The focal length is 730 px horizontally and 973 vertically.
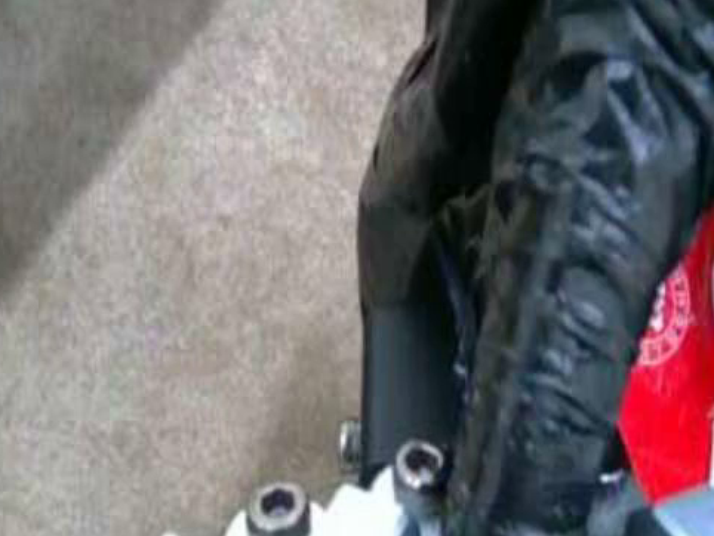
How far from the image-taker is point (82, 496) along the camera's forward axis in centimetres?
47.9

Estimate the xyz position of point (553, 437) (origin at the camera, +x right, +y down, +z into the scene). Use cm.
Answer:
(2.1, 1.4, 7.6)

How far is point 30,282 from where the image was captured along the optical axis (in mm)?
535

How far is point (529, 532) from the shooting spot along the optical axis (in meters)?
0.08

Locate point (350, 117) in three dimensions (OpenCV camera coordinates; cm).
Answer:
(-0.6, -11.1, 71.8)

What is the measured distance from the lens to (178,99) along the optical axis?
25.91 inches

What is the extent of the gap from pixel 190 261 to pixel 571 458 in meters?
0.53

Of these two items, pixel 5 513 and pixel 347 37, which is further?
pixel 347 37

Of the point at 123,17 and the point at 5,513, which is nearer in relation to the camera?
the point at 5,513

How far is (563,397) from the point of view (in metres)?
0.08

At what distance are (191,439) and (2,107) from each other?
0.863 ft

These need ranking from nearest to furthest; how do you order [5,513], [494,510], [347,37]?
[494,510], [5,513], [347,37]

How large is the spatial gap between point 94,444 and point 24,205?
16.0 centimetres

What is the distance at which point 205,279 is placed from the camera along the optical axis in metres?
0.58

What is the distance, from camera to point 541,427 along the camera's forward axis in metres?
0.08

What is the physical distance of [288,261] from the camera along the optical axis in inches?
24.29

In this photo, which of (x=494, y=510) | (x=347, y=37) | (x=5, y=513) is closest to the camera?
(x=494, y=510)

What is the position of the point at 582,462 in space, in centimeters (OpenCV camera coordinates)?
(2.4, 1.6, 7.6)

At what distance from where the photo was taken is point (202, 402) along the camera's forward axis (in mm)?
534

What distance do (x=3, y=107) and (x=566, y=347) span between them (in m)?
0.61

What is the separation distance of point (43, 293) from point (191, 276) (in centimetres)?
10.7

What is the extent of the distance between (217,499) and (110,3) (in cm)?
37.7

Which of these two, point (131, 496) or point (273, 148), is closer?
point (131, 496)
